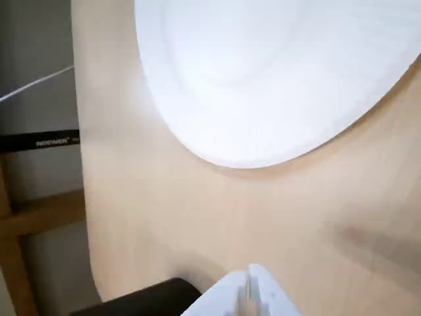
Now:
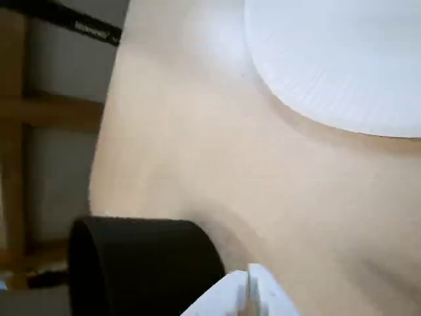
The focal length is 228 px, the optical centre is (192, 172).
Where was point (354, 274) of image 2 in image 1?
[327, 259]
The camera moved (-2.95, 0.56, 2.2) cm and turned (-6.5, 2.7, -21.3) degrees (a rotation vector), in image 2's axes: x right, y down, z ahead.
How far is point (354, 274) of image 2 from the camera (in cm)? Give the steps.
In image 1: (327, 259)
Lens distortion: small
Corrected for the turn = (327, 259) rotated by (6.5, -2.7, 21.3) degrees = (274, 267)
Parallax in x = 274 - 354 = -80 px
Pixels from centre = 274 - 192 = 82 px
Depth = (focal length * move right - pixels from centre * move ahead) / parallax = (228 * (-2.95) - 82 * 2.2) / (-80) = (-672.6 - 180.4) / (-80) = -853 / (-80) = 10.7 cm
